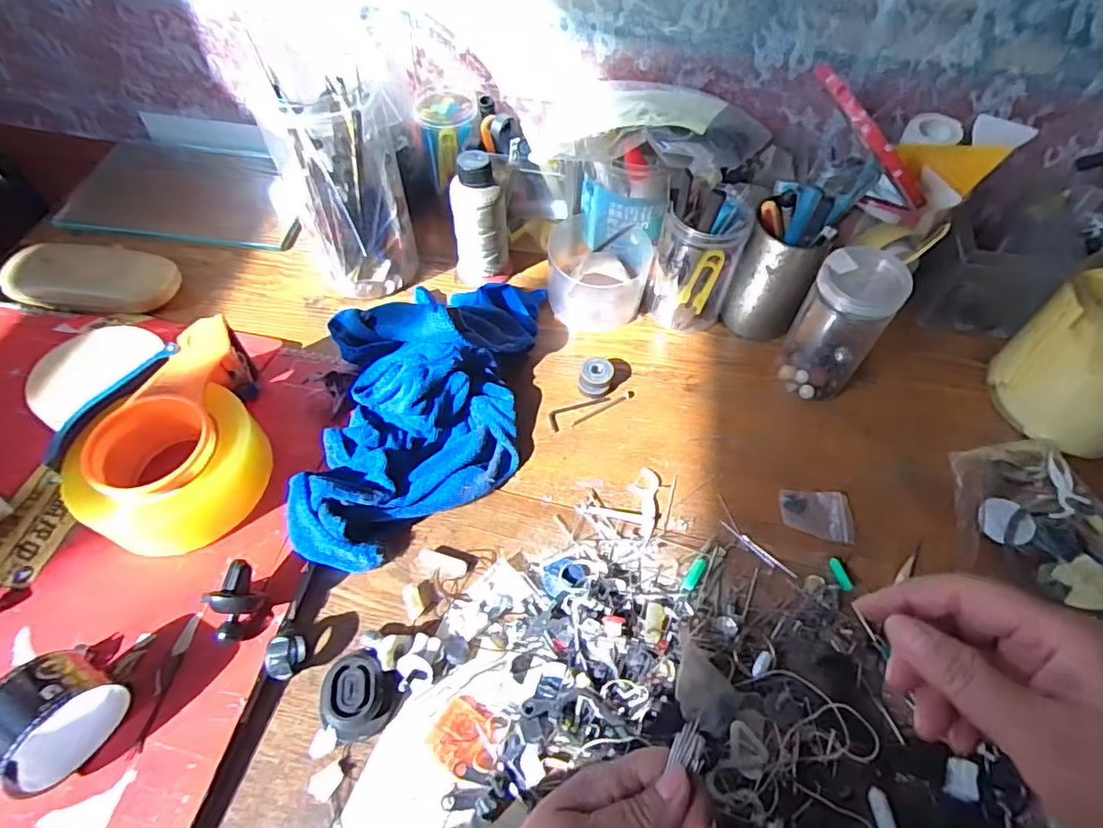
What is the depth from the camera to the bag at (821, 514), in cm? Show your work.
Edges: (781, 517), (852, 517)
True size across the line of sight ~ 5.6 cm
Apparent size = 852 - 781 = 71 px
Focal length ~ 580 px
Depth = focal length * true size / apparent size = 580 * 5.6 / 71 = 45.7 cm
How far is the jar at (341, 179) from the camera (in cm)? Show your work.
Edges: (249, 28), (362, 299)
True size across the line of sight ~ 27.0 cm
Apparent size = sqrt((362 - 249)**2 + (299 - 28)**2) = 294 px
Depth = focal length * true size / apparent size = 580 * 27.0 / 294 = 53.3 cm
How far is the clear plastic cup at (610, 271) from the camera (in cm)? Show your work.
Edges: (583, 214), (583, 331)
True size across the line of sight ~ 11.4 cm
Apparent size = 331 - 214 = 117 px
Depth = focal length * true size / apparent size = 580 * 11.4 / 117 = 56.5 cm
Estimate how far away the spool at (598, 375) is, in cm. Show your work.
Edges: (596, 357), (596, 398)
True size across the line of sight ~ 3.6 cm
Apparent size = 398 - 357 = 41 px
Depth = focal length * true size / apparent size = 580 * 3.6 / 41 = 50.9 cm
